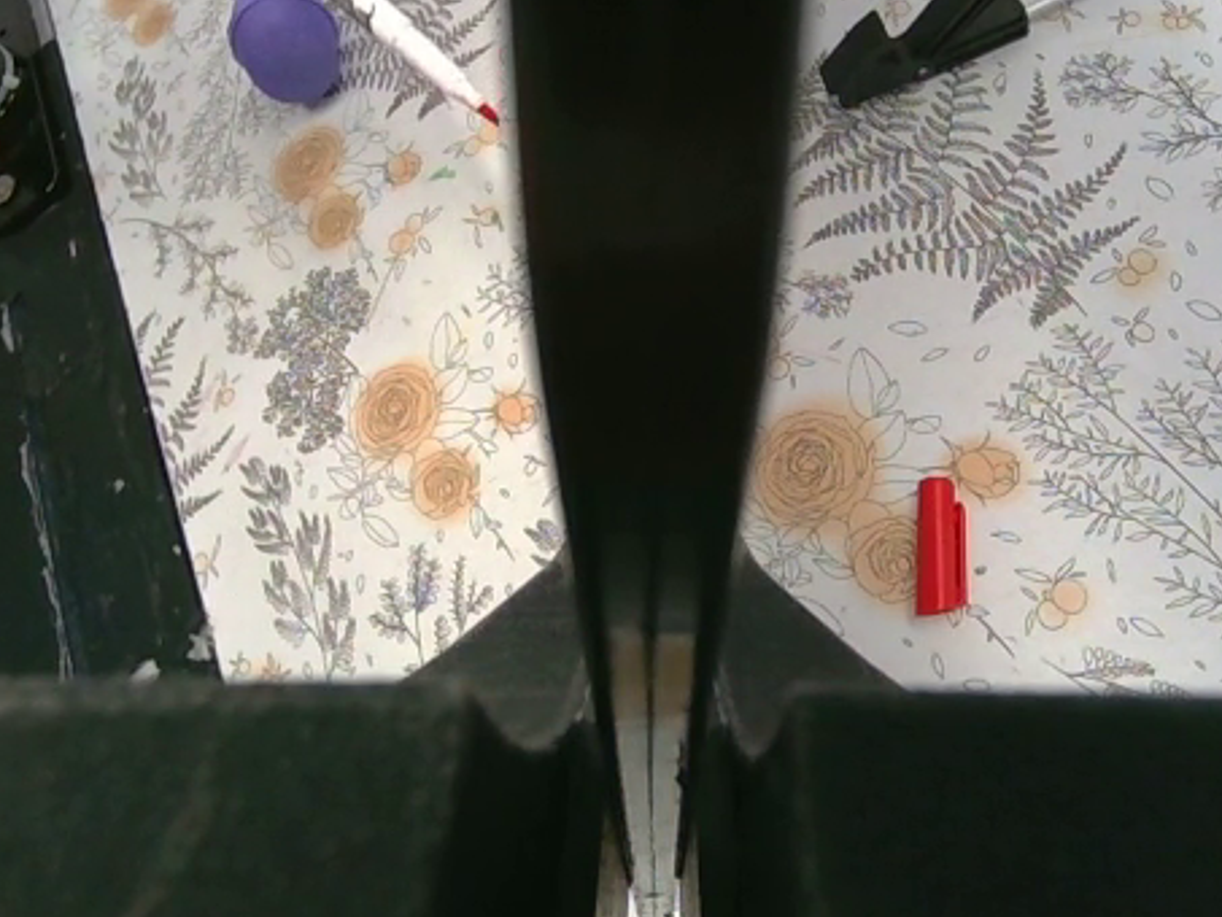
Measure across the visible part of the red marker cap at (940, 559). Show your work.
True span ≈ 4.1 cm
Endpoints: (940, 478), (940, 613)
Apparent span = 613 - 478 = 135 px
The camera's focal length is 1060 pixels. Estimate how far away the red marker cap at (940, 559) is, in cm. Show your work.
Distance from the camera = focal length × true span / apparent span = 1060 × 4.1 / 135 = 32.2 cm
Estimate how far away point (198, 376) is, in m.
0.47
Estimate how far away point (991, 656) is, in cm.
30.9
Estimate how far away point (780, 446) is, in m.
0.36
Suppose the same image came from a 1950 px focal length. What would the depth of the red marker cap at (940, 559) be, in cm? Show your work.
Distance from the camera = focal length × true span / apparent span = 1950 × 4.1 / 135 = 59.2 cm
